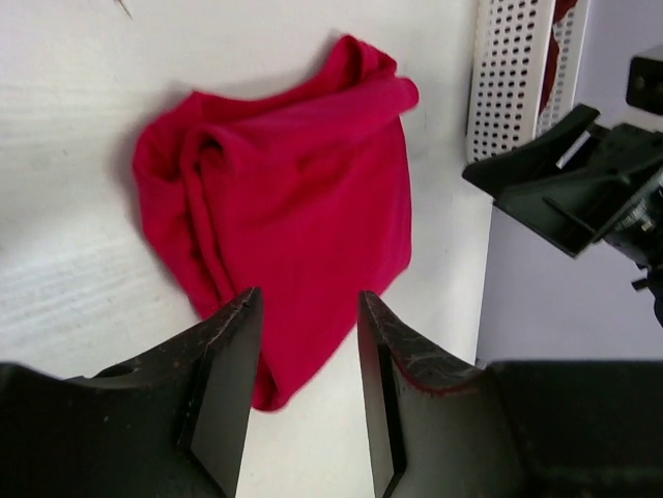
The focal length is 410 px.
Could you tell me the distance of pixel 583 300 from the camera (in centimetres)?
69.1

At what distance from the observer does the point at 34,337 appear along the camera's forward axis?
0.558 ft

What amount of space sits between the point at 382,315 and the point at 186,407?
0.199 ft

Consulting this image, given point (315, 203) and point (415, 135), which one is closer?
point (315, 203)

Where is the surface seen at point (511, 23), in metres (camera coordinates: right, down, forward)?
(0.206, -0.252, 0.443)

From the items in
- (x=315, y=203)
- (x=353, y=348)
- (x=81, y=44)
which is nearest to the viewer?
(x=81, y=44)

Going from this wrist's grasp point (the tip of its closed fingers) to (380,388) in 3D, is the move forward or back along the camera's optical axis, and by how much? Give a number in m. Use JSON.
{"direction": "back", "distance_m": 0.069}

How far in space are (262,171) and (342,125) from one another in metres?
0.056

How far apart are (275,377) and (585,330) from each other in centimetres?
67.1

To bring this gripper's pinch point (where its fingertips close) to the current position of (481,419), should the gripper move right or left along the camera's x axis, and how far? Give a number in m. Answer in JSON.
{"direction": "right", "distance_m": 0.020}

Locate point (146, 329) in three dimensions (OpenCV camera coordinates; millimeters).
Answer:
(-92, 40, 211)

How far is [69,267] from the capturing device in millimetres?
175

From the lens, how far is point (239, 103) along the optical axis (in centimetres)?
21.7

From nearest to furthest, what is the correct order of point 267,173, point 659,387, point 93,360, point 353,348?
point 659,387
point 93,360
point 267,173
point 353,348

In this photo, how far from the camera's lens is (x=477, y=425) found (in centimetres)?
3.9

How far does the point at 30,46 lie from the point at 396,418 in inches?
7.12

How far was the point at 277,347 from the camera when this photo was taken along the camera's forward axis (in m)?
0.250

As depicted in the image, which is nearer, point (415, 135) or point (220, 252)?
point (220, 252)

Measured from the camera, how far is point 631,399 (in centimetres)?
3.3

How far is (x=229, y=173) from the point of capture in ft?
0.674

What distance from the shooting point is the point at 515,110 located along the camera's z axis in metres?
0.454

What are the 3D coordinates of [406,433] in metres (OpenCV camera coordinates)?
(0.011, 0.025, 0.055)

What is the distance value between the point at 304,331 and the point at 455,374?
202mm

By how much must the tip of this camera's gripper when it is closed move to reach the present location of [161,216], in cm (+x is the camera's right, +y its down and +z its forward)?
(-7.2, -3.4, 4.2)

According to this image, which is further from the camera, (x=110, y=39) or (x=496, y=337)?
(x=496, y=337)

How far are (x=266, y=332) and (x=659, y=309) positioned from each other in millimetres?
341

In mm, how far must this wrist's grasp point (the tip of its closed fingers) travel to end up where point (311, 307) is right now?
124
